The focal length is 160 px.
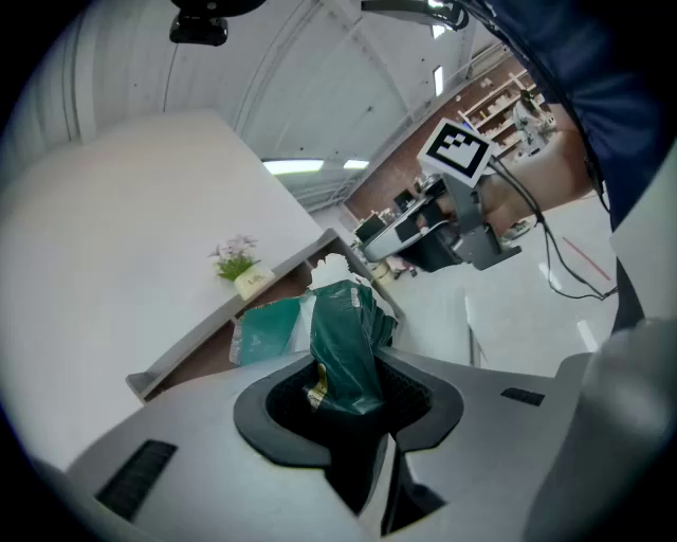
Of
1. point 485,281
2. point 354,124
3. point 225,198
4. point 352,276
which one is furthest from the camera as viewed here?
point 354,124

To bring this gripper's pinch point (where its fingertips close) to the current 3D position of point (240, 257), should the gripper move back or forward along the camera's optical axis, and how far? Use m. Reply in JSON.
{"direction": "forward", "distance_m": 0.309}

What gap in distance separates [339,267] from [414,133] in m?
5.605

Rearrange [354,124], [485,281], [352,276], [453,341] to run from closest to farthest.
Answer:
[352,276], [453,341], [485,281], [354,124]

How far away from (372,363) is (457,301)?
29.03 inches

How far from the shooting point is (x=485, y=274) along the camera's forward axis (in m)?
1.444

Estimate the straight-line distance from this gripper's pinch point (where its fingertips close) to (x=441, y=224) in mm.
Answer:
164

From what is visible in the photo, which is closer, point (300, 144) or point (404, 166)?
point (300, 144)

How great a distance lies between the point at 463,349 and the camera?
40.8 cm

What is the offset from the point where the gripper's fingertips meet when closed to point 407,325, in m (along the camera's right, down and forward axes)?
(0.321, 0.223, 0.626)

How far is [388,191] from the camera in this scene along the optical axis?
4.506 m

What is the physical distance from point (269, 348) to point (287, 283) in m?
0.565

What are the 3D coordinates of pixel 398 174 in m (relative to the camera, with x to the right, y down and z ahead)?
(1.693, -2.855, 4.200)

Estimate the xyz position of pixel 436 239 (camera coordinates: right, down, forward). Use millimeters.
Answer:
(125, -40, 191)

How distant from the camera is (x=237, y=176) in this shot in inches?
27.18

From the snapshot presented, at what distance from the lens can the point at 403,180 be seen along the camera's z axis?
4.215 meters

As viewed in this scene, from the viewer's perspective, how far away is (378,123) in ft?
9.022

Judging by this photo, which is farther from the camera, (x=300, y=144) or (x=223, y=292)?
(x=300, y=144)

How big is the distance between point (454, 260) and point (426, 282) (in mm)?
2353

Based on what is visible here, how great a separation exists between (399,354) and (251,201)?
85.7cm

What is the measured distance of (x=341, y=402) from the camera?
2.89 inches

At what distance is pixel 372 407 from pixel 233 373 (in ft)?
0.249

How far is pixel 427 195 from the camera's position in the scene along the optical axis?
16.3cm

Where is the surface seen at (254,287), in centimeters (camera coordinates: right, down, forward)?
(-26.1, 5.3, 44.5)

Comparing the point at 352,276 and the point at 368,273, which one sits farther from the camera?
the point at 368,273

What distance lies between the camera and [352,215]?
5.035 meters

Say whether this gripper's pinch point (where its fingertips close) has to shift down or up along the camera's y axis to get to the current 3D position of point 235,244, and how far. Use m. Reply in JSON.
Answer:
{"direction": "up", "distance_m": 0.131}
